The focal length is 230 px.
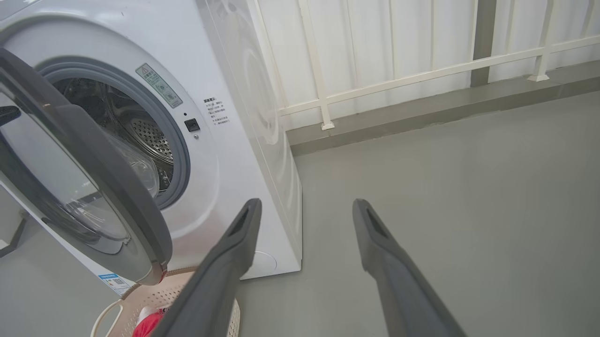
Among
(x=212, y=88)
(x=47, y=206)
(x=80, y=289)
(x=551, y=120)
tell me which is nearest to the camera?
(x=212, y=88)

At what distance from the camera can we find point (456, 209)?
0.664 meters

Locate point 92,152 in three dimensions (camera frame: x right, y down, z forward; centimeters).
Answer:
(-20.7, -1.7, 22.2)

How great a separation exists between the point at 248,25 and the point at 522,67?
1.444 m

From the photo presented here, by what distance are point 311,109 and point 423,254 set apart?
893 millimetres

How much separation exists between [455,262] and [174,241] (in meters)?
0.659

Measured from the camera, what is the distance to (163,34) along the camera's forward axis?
0.327 meters

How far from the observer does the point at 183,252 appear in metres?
0.553

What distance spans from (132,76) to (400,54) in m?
1.135

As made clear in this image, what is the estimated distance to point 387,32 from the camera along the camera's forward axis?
105.0 cm

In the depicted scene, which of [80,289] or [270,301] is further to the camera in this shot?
[80,289]

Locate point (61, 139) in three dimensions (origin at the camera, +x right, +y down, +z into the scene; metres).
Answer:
(-0.224, -0.028, 0.205)

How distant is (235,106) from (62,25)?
0.930 feet

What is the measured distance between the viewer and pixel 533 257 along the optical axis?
484mm

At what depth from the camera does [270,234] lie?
52.4cm

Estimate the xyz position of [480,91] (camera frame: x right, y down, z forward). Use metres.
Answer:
(0.976, -0.424, 1.203)

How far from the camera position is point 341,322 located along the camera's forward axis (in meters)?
0.483

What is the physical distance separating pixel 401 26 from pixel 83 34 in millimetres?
1161

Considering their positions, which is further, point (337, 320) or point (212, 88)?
point (337, 320)

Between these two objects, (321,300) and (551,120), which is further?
(551,120)

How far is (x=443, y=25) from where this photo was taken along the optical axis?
103.6 cm

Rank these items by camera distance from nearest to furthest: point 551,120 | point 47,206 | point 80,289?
1. point 47,206
2. point 80,289
3. point 551,120

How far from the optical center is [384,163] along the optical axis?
99.8 centimetres
